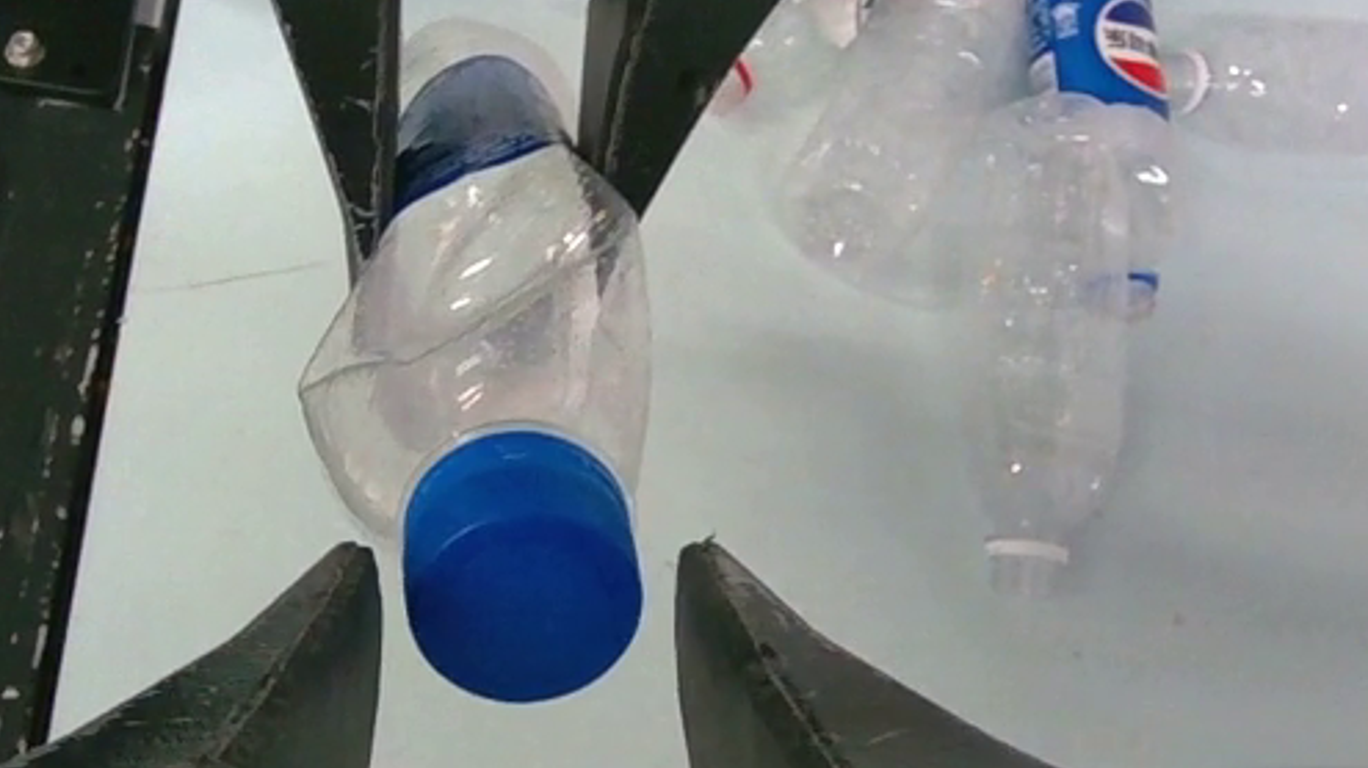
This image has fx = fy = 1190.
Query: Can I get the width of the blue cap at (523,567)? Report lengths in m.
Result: 0.028 meters
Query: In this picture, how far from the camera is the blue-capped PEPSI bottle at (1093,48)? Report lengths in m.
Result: 0.549 meters
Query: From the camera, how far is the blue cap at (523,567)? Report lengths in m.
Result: 0.142 meters
